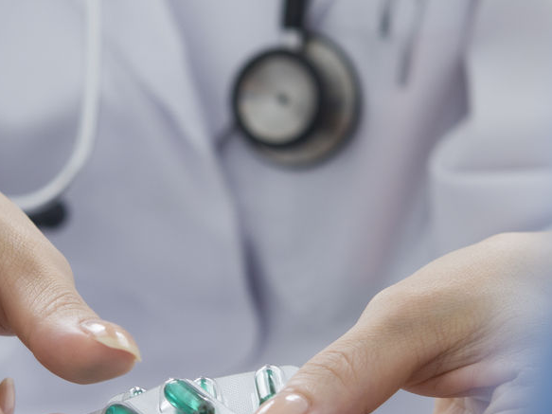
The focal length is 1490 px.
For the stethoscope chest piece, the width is 45 mm.
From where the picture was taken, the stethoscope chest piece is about 539 mm away.
